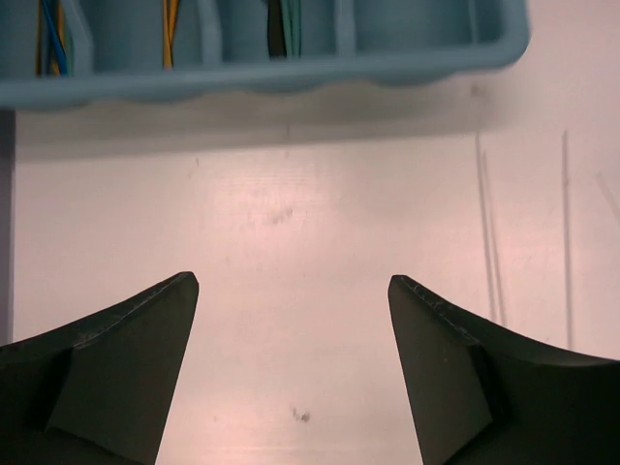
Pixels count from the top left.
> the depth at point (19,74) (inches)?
14.0 inches
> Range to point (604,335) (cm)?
33.9 centimetres
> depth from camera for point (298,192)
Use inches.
14.6 inches
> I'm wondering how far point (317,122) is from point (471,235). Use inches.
7.3 inches
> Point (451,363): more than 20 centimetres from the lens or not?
nope
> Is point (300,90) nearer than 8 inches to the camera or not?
nope
